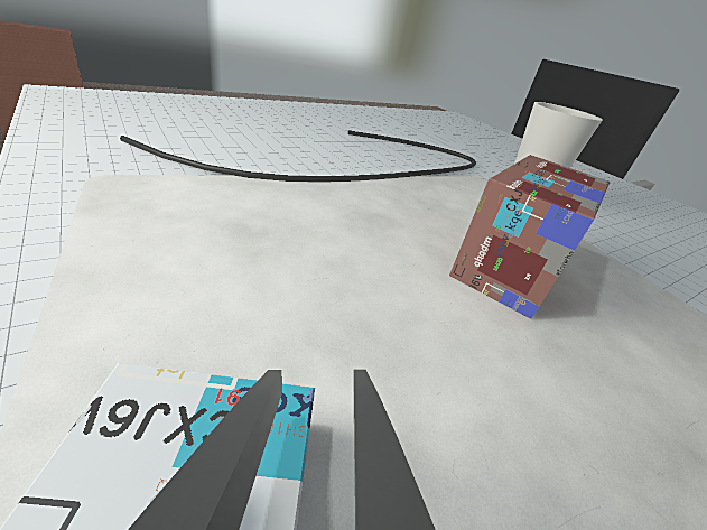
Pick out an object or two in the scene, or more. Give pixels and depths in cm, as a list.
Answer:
- box (150,448): 10.5 cm
- cup (557,133): 35.3 cm

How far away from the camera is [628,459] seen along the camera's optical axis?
159mm

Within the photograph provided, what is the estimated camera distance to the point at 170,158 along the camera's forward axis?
0.33 meters

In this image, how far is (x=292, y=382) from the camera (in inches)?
6.33

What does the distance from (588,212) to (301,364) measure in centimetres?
17.3

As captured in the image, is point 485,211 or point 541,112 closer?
point 485,211

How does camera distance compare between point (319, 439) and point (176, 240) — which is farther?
point (176, 240)

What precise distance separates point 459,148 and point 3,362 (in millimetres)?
571

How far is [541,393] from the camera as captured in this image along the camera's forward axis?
181mm

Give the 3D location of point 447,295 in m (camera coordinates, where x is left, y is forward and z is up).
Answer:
(-0.062, 0.236, -0.020)

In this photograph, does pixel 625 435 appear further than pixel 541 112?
No

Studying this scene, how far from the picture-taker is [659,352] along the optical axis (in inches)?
8.89

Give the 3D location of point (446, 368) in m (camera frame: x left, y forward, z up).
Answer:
(-0.048, 0.184, -0.053)

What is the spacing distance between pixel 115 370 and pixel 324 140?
1.335 feet

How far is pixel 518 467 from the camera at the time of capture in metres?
0.15

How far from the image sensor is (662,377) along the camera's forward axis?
0.680 ft

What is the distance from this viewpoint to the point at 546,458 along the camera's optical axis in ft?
0.50

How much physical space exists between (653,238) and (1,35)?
2.63 meters
